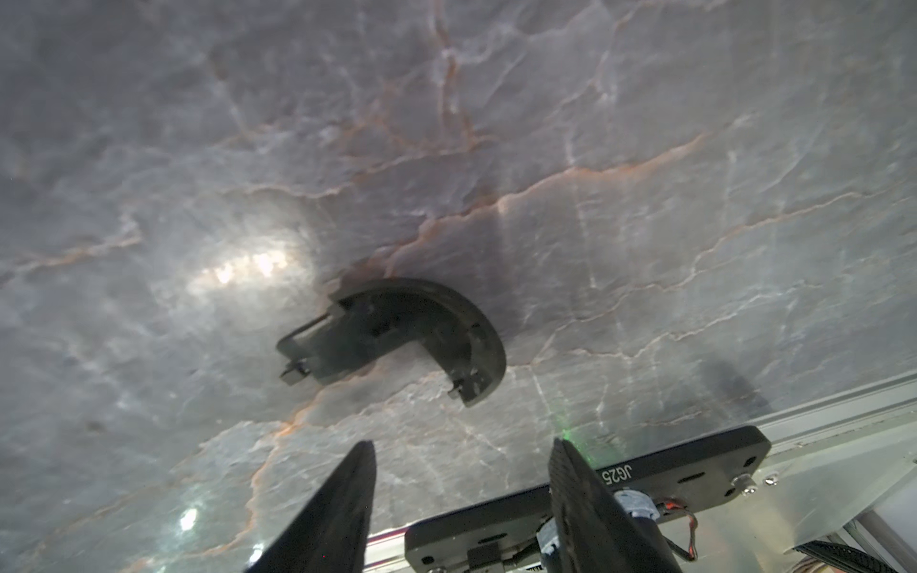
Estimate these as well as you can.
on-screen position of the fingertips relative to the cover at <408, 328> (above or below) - below
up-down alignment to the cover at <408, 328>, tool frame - 3.7 centimeters up
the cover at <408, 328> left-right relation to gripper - left
